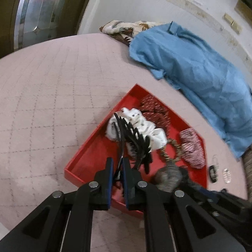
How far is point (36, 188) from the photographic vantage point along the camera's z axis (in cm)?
9.4

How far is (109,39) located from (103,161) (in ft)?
2.091

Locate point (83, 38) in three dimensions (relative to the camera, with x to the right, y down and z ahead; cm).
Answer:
(-19.7, -42.6, 43.2)

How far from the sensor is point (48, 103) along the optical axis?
0.555ft

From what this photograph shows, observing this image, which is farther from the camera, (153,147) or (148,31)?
(148,31)

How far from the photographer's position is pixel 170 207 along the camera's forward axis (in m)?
0.063

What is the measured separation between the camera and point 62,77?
0.724 feet

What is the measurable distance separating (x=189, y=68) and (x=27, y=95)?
593mm

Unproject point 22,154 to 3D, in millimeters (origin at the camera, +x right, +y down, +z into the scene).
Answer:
(-131, 36, 105)

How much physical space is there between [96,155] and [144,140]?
6.6 cm

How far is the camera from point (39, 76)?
19.5cm

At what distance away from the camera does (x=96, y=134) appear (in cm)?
14.8

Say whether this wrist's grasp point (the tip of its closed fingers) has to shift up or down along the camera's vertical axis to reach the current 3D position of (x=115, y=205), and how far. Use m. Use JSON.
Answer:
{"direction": "down", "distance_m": 0.050}

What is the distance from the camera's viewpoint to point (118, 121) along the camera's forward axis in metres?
0.156

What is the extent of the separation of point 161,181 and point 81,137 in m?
0.120

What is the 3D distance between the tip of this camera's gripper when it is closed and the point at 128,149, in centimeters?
3.3

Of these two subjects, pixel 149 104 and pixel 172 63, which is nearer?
pixel 149 104

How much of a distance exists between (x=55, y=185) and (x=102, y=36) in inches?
27.92

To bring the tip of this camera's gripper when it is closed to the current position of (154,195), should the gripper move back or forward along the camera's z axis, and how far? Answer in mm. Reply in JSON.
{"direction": "back", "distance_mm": 62}

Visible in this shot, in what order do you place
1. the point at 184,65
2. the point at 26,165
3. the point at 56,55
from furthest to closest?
the point at 184,65 → the point at 56,55 → the point at 26,165

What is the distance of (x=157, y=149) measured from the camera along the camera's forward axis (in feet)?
0.697

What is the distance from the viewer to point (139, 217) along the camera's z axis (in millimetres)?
120

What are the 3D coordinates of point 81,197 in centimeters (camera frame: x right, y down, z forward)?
(-2.7, 4.5, 6.1)

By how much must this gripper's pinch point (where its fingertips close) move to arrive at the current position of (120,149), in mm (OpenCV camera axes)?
(3, -12, 8)

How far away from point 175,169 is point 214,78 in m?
0.570

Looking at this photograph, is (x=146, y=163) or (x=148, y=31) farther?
(x=148, y=31)

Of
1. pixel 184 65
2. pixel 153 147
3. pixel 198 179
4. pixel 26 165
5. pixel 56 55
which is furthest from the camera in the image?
pixel 184 65
